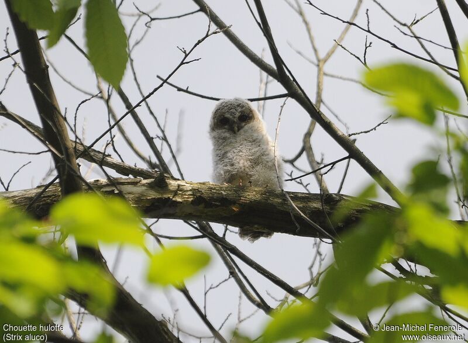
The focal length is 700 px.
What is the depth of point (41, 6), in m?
0.638
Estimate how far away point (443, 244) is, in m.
0.571
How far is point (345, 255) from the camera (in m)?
0.575
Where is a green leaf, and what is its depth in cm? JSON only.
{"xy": [412, 90], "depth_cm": 57.8}
